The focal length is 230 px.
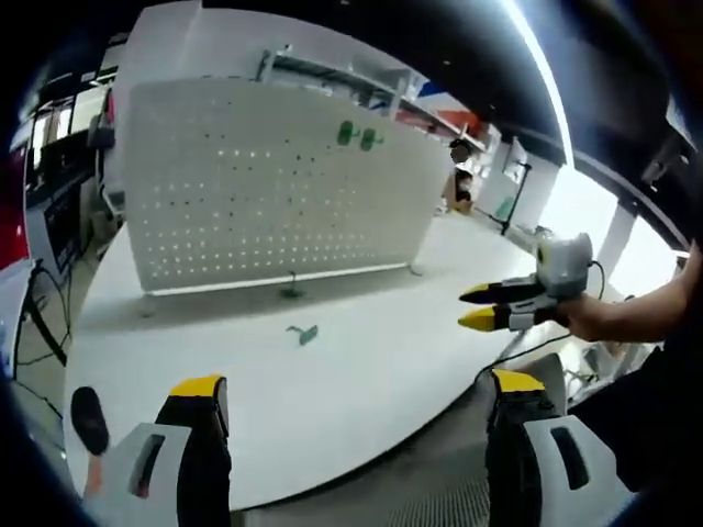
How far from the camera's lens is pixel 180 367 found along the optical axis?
0.24m

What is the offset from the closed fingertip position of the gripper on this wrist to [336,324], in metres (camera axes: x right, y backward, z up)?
(-0.031, -0.297, -0.052)

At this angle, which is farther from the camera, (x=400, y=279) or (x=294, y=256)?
(x=400, y=279)

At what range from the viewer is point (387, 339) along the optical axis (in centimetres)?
42.0

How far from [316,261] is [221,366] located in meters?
0.30

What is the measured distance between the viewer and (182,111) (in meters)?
0.20

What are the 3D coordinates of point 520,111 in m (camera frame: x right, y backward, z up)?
(2.914, -2.617, 2.768)

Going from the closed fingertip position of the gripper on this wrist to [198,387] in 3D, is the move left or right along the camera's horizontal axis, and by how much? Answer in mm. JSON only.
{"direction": "left", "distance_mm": 64}

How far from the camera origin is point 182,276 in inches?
13.56

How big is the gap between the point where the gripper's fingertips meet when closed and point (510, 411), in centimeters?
8.8

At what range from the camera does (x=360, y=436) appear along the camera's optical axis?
250mm

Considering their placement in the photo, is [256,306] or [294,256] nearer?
[256,306]

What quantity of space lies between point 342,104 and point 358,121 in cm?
4.7

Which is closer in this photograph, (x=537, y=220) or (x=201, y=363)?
(x=201, y=363)

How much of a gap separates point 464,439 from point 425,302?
347mm

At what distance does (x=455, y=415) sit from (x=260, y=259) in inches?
17.81

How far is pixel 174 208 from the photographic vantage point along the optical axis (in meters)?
0.28

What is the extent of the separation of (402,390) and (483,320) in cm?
17.3

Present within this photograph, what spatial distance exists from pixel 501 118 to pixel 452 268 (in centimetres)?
455.5

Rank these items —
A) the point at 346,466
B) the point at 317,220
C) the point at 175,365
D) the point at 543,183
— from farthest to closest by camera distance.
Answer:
1. the point at 543,183
2. the point at 317,220
3. the point at 175,365
4. the point at 346,466

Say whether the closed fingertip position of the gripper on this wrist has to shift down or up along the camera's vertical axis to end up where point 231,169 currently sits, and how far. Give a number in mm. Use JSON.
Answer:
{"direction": "up", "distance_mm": 202}

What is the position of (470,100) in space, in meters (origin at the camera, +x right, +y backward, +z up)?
(2.072, -2.987, 3.004)

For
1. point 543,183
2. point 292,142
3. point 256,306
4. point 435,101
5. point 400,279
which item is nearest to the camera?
point 292,142

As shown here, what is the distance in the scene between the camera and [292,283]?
48.7cm

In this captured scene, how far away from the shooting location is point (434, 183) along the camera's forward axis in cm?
56.2

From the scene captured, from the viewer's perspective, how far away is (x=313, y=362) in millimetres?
336

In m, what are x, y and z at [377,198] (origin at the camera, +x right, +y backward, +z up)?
(0.049, -0.491, 0.153)
